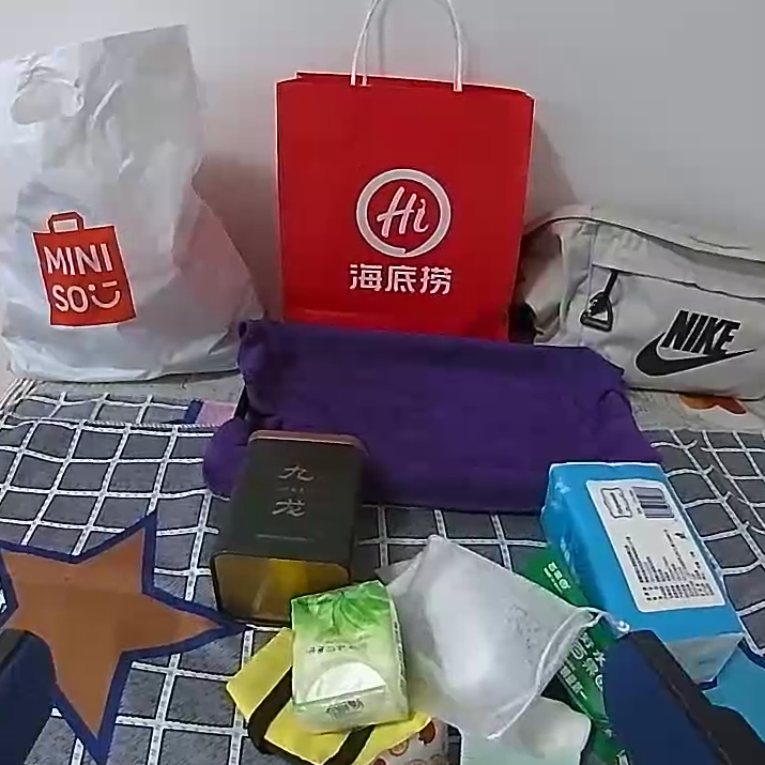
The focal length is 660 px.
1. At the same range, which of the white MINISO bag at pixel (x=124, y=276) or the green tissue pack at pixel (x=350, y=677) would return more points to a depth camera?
the white MINISO bag
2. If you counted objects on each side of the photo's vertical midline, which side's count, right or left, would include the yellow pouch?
left
